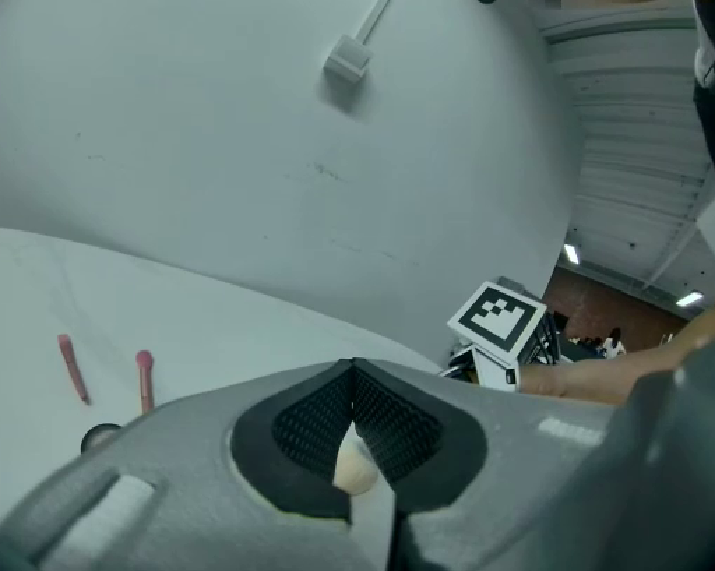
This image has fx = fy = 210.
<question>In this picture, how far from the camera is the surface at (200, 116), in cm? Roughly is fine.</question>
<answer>28 cm</answer>
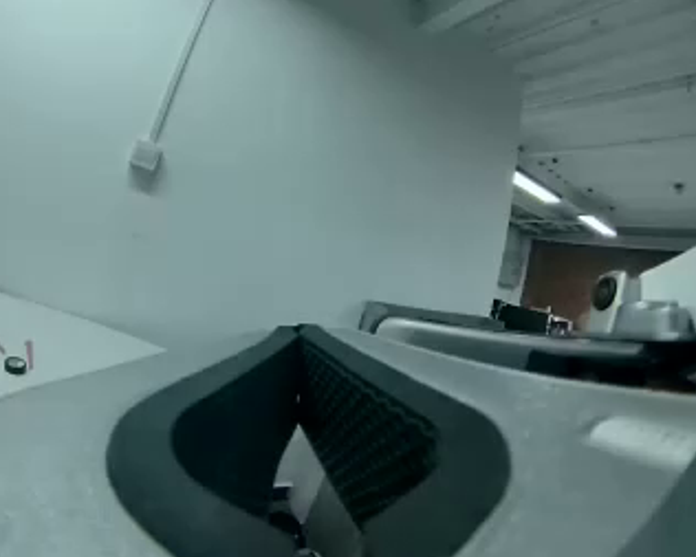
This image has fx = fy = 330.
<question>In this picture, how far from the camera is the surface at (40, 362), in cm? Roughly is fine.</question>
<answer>64 cm</answer>
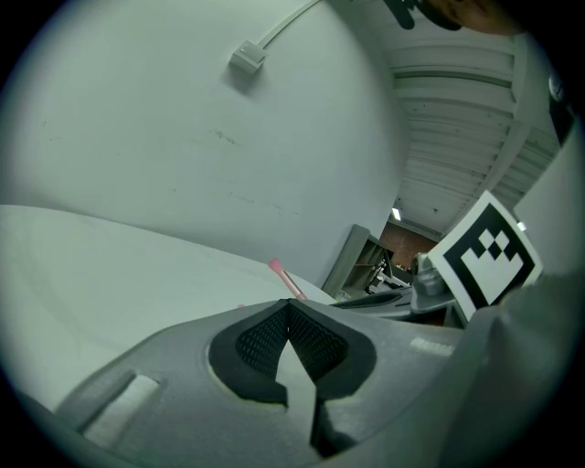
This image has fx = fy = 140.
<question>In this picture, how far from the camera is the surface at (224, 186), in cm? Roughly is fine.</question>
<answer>39 cm</answer>
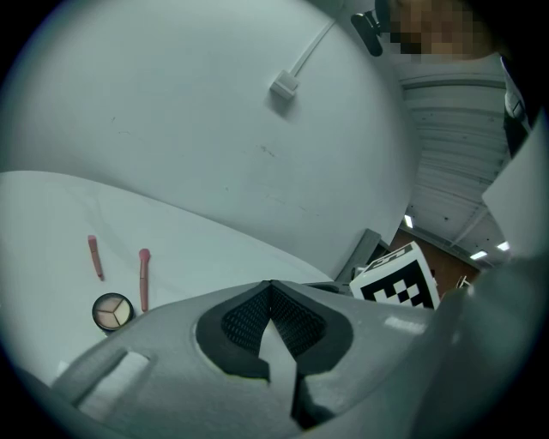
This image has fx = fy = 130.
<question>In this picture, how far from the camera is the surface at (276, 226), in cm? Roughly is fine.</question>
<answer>58 cm</answer>
